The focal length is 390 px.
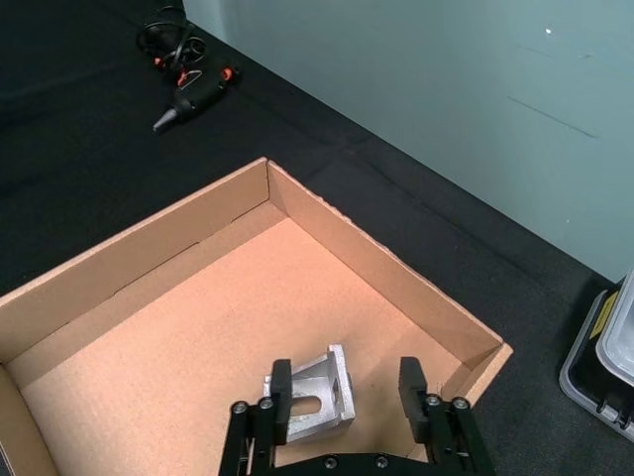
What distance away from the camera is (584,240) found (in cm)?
56.0

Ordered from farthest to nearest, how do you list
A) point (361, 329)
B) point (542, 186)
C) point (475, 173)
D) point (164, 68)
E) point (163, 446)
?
point (475, 173) → point (542, 186) → point (164, 68) → point (361, 329) → point (163, 446)

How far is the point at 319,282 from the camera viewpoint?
0.266 metres

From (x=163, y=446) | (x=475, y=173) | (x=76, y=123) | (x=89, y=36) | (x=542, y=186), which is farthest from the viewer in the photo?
(x=475, y=173)

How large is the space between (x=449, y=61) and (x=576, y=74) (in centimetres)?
17.1

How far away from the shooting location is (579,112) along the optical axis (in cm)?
47.9

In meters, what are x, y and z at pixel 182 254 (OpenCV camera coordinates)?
(-0.093, 0.011, 0.273)

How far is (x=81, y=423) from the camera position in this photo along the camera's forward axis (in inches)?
7.91

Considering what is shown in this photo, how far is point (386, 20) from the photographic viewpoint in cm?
61.2

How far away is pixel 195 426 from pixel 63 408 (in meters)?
0.071

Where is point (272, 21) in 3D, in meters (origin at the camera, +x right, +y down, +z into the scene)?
(-0.090, -0.454, 0.810)

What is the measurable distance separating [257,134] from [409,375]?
27.9 cm

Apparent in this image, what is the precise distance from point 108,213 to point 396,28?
0.522 m

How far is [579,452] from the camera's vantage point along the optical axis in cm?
21.0

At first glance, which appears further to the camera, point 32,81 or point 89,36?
point 89,36

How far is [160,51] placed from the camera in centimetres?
40.4

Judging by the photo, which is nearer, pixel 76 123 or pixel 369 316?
pixel 369 316

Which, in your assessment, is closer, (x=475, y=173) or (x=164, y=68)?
(x=164, y=68)

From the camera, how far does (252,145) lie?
1.168 ft

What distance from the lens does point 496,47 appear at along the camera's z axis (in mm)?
511

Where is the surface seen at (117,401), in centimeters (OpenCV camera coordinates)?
(-10.7, 8.8, 20.9)

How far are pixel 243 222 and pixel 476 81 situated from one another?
0.442 m

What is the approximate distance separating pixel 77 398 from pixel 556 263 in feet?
1.070
